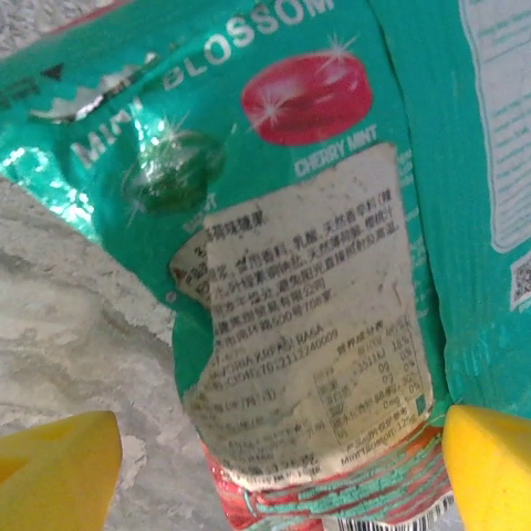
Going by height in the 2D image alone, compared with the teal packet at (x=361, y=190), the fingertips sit lower.
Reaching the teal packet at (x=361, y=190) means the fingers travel 1 centimetre right, 6 centimetres up and 1 centimetre back.
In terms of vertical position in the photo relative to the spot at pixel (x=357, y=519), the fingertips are further up.
